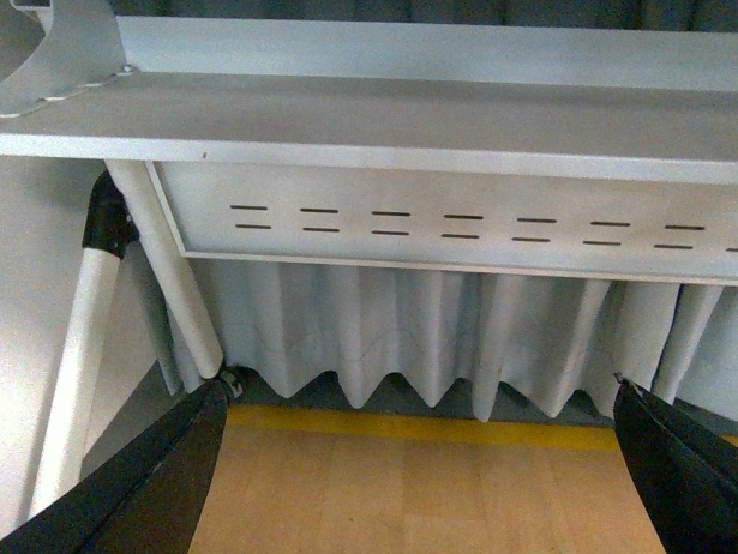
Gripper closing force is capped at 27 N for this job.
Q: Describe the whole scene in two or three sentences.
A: A pale metal shelf-like structure with a slotted front panel crosses the upper part of the view, with white poles on the left. Below and behind it hangs pale pleated material with a jagged lower edge, above a yellow strip and a bare wood-toned surface. Dark gripper jaws show at the lower left and right.
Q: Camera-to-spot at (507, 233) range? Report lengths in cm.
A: 54.8 centimeters
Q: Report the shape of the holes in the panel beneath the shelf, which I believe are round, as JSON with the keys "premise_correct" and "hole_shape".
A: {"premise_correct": false, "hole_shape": "narrow horizontal slots"}
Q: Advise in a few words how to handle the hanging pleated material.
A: Pinch gently; avoid snagging or tugging.
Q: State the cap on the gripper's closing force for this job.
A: The closing force is capped at 27 N.
